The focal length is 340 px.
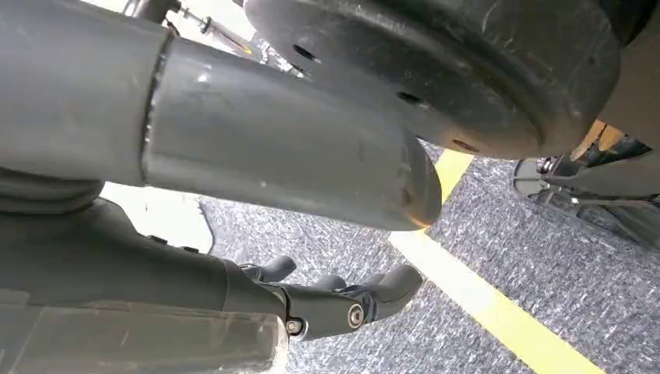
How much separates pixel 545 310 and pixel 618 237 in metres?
0.151

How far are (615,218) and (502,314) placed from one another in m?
0.224

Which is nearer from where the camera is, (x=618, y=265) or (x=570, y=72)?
(x=570, y=72)

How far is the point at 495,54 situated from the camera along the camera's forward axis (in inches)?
2.46

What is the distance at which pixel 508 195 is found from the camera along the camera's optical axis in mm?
596

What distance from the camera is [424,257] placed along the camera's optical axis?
2.209 feet

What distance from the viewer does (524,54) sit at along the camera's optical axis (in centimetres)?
6.2

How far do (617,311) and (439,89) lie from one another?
58.7cm

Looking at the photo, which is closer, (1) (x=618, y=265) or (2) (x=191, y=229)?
(1) (x=618, y=265)

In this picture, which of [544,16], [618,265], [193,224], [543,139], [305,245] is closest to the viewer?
[544,16]

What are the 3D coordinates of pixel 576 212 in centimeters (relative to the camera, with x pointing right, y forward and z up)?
(38.4, 52.1, -3.6)

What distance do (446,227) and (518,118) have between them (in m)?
0.617

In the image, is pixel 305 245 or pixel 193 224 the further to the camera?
pixel 193 224

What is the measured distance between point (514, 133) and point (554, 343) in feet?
1.897

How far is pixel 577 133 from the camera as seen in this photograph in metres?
0.081

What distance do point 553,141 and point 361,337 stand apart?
0.720 meters

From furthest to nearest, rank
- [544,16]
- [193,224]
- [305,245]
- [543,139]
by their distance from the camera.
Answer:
[193,224] → [305,245] → [543,139] → [544,16]

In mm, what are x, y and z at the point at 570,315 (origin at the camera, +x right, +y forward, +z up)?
(365, 507, -191)

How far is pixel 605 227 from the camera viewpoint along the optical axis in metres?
0.490

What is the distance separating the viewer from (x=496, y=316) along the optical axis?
0.569 metres

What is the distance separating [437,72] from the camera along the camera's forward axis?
2.81 inches

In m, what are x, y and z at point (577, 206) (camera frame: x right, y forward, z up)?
(0.386, 0.521, -0.027)

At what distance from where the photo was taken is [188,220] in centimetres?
132.3
